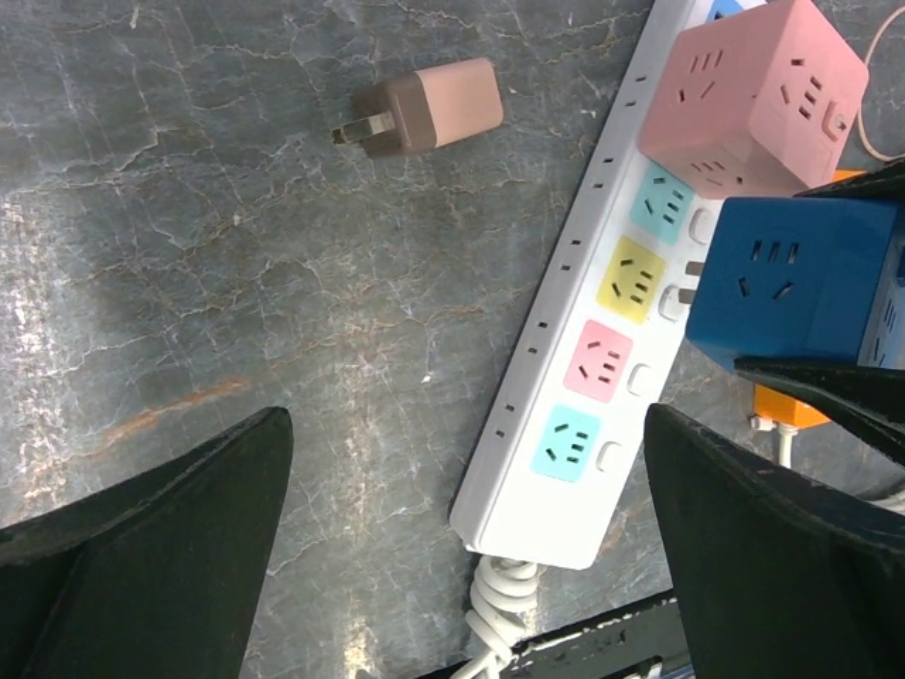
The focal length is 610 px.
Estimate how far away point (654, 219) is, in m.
0.29
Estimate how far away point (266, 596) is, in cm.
26.6
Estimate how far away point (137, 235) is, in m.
0.22
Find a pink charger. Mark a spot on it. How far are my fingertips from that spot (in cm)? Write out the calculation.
Where the fingertips would meet: pixel (465, 418), depth: about 14.9 cm
Pink charger: pixel (752, 112), depth: about 22.6 cm
Forward = object depth - fingertip depth = 22.6 - 14.9 = 7.7 cm
Right of the fingertips: about 10.6 cm
Down from the fingertips: about -10.4 cm
Total distance = sqrt(forward^2 + right^2 + down^2) = sqrt(7.7^2 + 10.6^2 + (-10.4)^2) = 16.7 cm
